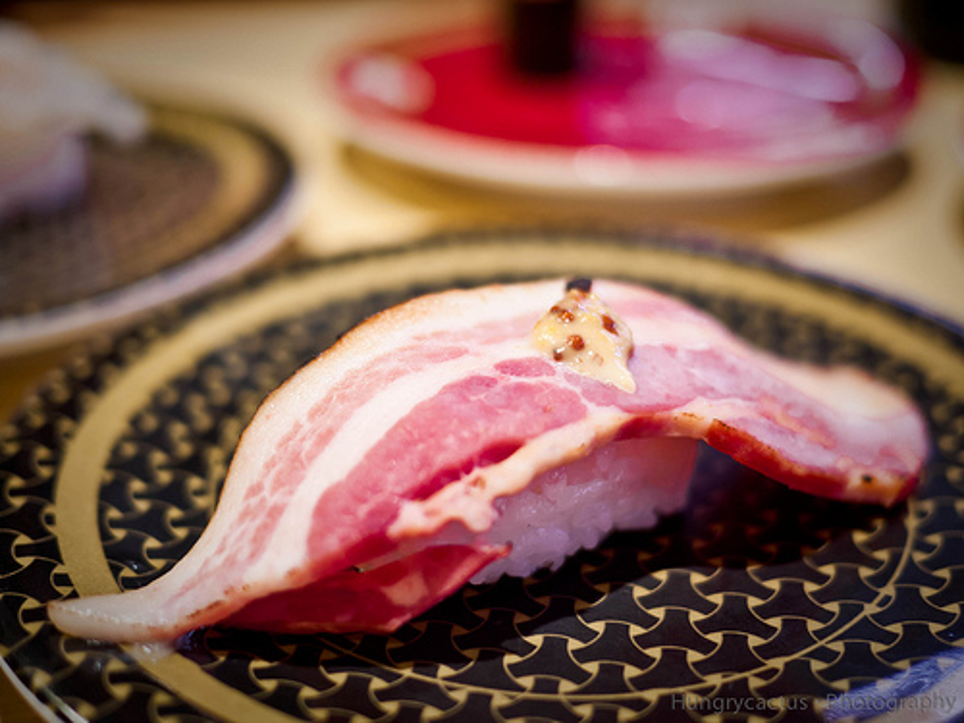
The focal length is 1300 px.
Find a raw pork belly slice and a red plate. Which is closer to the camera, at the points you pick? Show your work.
Raw pork belly slice: pixel (490, 450), depth ≈ 17.1 cm
Red plate: pixel (635, 103), depth ≈ 30.0 cm
Comparison: 17.1 < 30.0
Closer: raw pork belly slice
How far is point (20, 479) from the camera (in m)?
0.181
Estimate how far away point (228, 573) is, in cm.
16.6
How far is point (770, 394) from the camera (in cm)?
18.8
